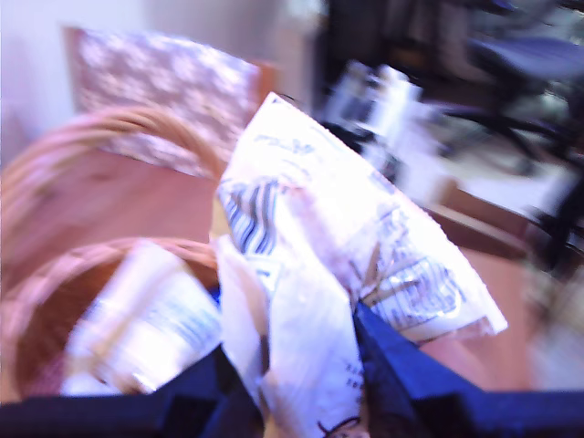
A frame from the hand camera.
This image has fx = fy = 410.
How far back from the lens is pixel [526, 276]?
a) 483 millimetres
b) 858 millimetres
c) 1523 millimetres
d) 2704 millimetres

a) 483 millimetres

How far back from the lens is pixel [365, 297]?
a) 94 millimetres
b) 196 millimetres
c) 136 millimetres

c) 136 millimetres

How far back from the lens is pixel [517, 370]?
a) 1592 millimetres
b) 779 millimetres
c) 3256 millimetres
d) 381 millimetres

d) 381 millimetres

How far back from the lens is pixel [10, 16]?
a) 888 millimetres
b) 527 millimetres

b) 527 millimetres

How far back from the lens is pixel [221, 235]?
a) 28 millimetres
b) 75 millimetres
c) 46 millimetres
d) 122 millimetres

d) 122 millimetres

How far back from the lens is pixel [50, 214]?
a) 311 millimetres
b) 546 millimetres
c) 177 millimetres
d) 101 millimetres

b) 546 millimetres

